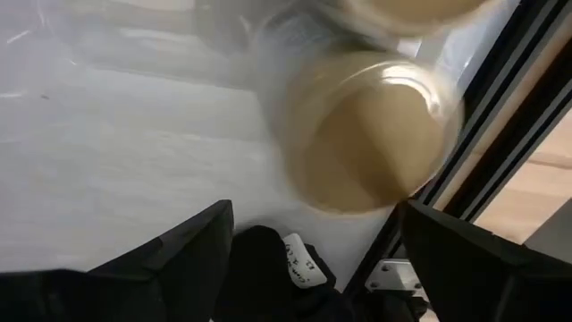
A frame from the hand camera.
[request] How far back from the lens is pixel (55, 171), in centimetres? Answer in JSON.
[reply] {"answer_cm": 22.4}
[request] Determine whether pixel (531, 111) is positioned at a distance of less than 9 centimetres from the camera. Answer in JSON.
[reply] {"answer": false}
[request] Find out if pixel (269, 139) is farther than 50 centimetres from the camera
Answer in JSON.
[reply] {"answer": false}
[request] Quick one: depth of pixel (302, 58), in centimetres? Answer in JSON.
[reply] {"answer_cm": 18.8}
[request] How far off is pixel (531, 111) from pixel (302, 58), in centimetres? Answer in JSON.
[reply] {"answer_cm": 18.2}
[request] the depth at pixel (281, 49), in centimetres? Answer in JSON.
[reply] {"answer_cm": 18.3}
